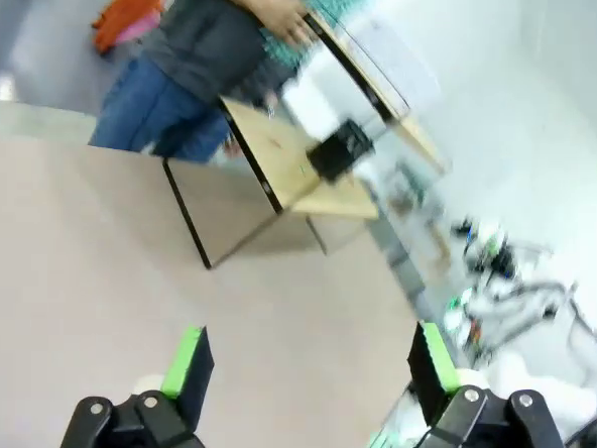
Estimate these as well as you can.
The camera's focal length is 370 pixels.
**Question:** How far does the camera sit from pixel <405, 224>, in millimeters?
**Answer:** roughly 2210 mm

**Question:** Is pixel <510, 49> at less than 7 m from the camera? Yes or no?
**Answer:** yes

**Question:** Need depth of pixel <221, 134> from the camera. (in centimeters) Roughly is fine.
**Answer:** roughly 90 cm

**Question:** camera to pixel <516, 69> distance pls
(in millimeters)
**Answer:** roughly 3197 mm

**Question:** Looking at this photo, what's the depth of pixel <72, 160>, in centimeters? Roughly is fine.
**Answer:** roughly 43 cm

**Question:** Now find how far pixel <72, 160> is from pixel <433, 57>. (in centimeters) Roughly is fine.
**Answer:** roughly 327 cm

